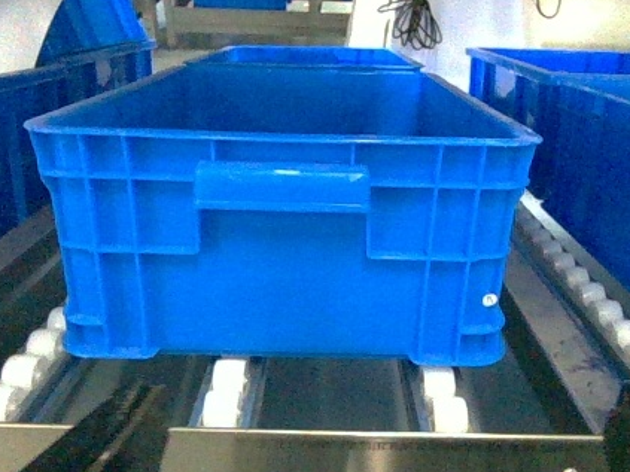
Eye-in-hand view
<question>how far away is the spot at pixel 535,298 from the camera in this shot
No need to be exact.</question>
<answer>approximately 0.49 m</answer>
<question>What's the as-the-crow-flies distance from the spot at pixel 538,253 to the spot at pixel 484,346? No need to be exact.</question>
<answer>approximately 0.30 m</answer>
<question>In terms of distance from the camera, by what margin does the spot at pixel 618,179 exceed the spot at pixel 469,375? No need to be exact.</question>
<answer>approximately 0.14 m</answer>
